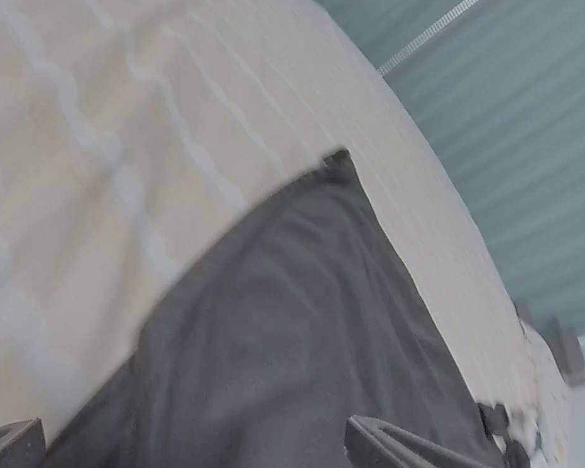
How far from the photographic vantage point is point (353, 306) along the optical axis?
0.26 meters

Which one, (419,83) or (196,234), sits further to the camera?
(419,83)

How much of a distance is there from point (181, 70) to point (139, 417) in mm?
245

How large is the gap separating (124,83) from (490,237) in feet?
5.76

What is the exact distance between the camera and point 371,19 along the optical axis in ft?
4.57

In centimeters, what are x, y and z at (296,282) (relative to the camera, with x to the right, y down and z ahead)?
(0.3, 3.2, 21.9)

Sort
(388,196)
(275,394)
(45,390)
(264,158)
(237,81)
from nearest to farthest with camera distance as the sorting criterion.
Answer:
(45,390), (275,394), (264,158), (237,81), (388,196)

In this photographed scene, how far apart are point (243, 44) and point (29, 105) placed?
0.30 m

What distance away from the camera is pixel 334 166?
327 mm

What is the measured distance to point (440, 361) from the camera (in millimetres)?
361

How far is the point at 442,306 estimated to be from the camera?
46.4 centimetres

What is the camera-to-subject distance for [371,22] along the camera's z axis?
4.583 feet

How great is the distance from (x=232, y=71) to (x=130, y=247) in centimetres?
23.6

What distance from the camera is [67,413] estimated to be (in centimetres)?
8.7

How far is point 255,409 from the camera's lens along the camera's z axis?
150 mm

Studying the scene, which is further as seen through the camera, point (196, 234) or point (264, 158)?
point (264, 158)

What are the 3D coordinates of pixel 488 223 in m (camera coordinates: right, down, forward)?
(0.950, -0.064, 1.547)

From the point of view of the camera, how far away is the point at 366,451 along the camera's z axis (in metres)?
0.08

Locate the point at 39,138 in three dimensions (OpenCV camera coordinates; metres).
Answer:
(-0.118, -0.050, 0.123)

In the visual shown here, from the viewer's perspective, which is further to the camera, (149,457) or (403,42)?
(403,42)

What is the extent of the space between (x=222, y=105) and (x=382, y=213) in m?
0.24

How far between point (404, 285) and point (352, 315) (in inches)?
5.08

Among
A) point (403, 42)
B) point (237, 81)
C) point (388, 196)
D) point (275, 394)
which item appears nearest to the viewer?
point (275, 394)
